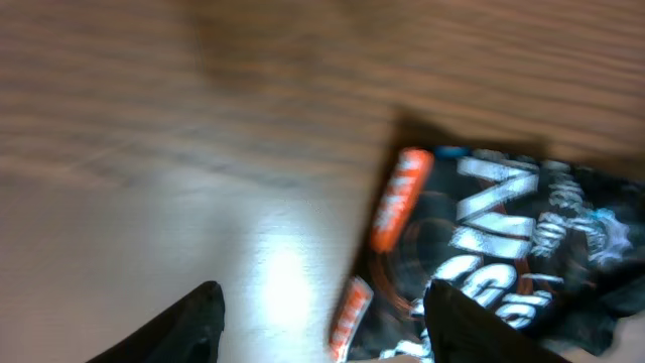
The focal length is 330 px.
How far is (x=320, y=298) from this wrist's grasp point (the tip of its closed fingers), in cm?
14.4

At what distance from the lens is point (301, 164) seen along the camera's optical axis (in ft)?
0.628

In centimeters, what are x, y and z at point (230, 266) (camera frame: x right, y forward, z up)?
(-6.0, 20.6, -5.3)

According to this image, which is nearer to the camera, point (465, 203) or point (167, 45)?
point (167, 45)

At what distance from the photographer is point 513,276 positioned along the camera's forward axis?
0.200m

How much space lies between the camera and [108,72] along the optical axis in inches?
6.03

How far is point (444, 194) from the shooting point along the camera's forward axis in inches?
7.21

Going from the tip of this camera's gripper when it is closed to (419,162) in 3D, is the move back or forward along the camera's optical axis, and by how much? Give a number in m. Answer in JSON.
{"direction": "forward", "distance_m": 0.081}

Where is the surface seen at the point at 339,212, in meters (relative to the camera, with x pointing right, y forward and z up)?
(0.008, 0.208, -0.019)

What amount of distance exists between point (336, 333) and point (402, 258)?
0.088 m

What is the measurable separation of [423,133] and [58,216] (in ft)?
0.687

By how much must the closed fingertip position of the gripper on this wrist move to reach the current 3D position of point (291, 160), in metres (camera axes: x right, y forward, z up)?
(-0.019, 0.094, 0.046)

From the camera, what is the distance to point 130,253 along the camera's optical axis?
188 mm

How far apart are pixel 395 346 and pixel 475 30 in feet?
0.655

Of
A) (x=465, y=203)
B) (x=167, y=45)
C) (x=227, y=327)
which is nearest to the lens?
(x=167, y=45)

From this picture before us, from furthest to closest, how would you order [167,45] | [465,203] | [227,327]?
1. [227,327]
2. [465,203]
3. [167,45]

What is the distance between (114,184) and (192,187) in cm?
3.9

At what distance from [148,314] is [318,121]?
161mm

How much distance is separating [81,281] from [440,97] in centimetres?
23.7

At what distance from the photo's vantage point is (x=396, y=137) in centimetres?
19.8

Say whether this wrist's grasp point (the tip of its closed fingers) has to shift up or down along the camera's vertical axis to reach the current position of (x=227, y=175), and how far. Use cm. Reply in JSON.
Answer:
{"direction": "up", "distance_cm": 3.7}

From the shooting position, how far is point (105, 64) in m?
0.152

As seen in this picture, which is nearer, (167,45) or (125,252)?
(167,45)

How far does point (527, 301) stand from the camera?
21.3 cm

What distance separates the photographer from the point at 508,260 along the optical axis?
0.195 metres

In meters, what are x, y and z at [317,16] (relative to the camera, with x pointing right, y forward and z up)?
(-0.004, 0.164, 0.083)

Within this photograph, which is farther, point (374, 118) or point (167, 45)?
point (374, 118)
